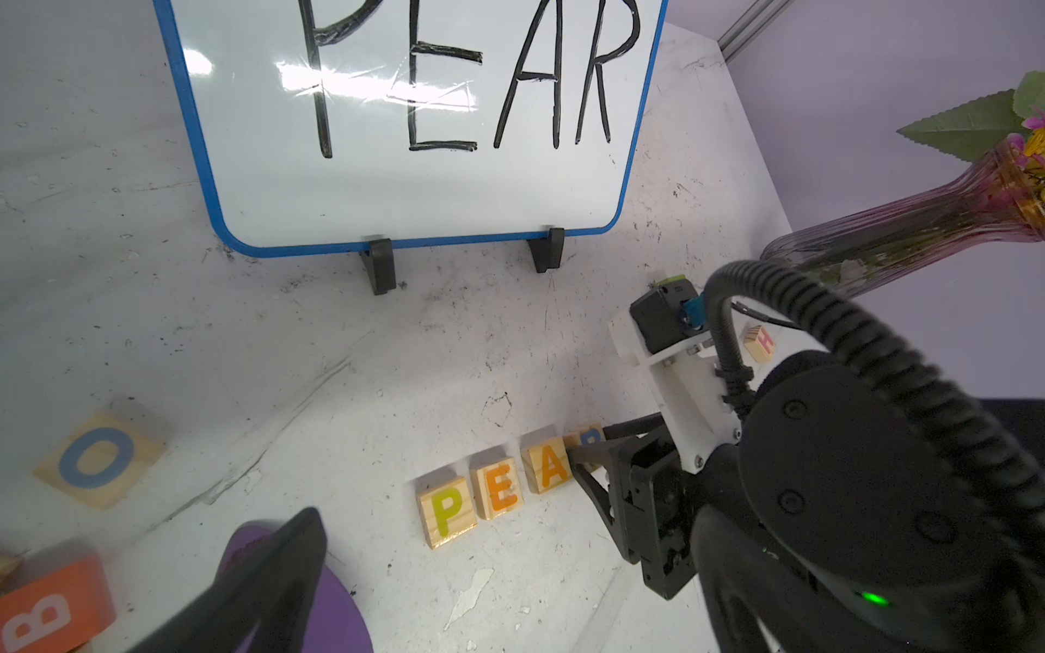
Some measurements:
1. In a Ken Burns effect going from the vase at (854, 252) to the block at (448, 509), does the view drift right or left?
left
2. If the smooth purple trowel blade at (335, 631) rolls and bumps the vase at (854, 252), does the vase at (854, 252) get pushed right or left as the camera sees it?
right
